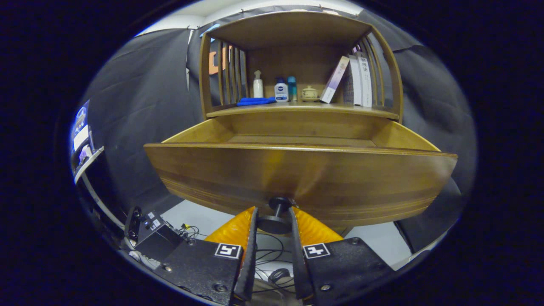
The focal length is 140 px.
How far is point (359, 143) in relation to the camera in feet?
1.161

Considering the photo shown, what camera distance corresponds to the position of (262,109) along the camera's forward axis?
313 mm

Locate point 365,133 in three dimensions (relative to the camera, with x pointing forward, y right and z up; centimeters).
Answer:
(36.3, 28.5, 8.0)

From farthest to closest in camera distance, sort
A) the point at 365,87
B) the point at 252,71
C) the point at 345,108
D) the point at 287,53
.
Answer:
1. the point at 252,71
2. the point at 287,53
3. the point at 365,87
4. the point at 345,108

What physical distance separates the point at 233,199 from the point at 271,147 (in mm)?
104

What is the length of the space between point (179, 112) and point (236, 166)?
1163 mm

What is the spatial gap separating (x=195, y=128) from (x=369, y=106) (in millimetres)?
555

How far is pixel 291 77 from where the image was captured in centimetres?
51.3

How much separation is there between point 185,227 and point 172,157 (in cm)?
110.1

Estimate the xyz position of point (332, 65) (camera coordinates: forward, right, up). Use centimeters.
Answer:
(45.7, 26.4, 47.7)

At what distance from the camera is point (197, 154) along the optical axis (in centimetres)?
14.1

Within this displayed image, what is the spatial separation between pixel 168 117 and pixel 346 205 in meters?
1.251

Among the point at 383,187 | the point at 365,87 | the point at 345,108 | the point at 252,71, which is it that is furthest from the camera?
the point at 252,71

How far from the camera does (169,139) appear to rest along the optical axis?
8.64 inches

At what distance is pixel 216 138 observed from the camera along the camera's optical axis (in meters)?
0.391

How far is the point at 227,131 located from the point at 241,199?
0.339 m

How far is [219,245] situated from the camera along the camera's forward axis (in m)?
0.061

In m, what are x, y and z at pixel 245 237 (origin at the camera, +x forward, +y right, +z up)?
(0.083, -0.023, -0.071)

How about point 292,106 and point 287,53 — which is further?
point 287,53

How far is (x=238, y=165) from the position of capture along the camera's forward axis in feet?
0.442

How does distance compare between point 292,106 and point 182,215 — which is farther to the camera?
point 182,215

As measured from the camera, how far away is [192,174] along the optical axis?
164 mm

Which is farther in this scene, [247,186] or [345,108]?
[345,108]
